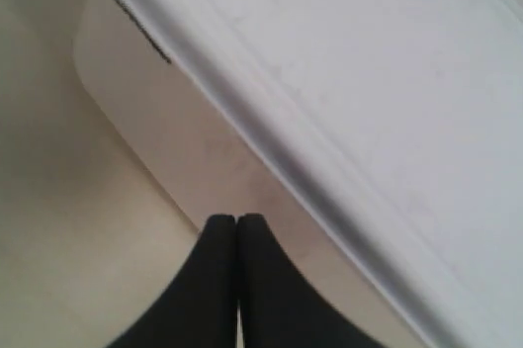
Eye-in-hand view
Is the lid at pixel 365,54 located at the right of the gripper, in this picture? Yep
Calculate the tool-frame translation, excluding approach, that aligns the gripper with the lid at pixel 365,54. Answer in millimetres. right 39; up 39
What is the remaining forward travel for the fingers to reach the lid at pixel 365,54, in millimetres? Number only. 42
